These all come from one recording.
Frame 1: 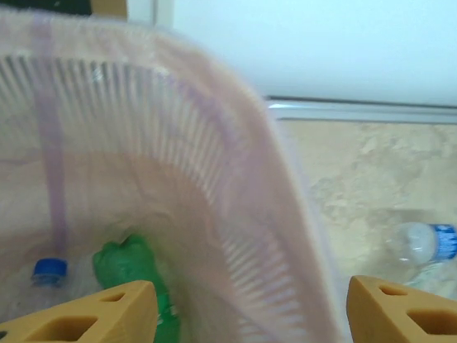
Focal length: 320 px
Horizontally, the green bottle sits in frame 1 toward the left.
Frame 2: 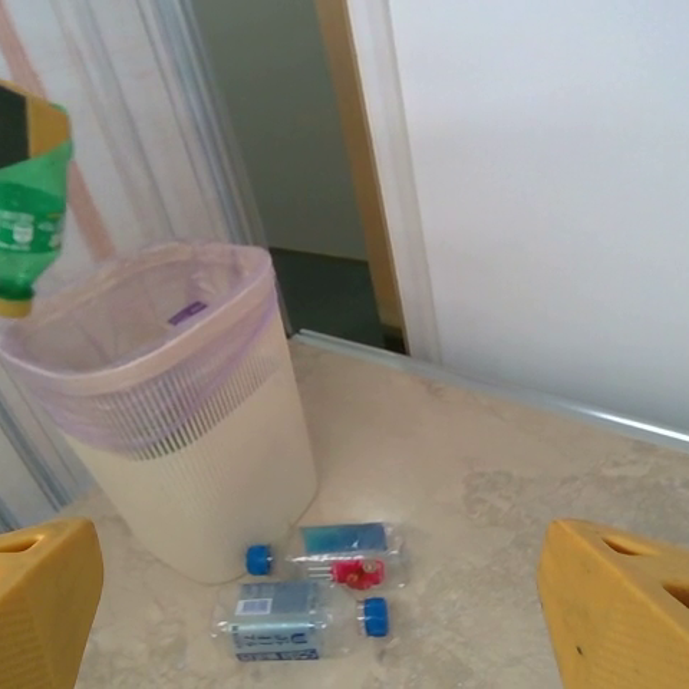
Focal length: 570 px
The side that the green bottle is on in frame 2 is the left.
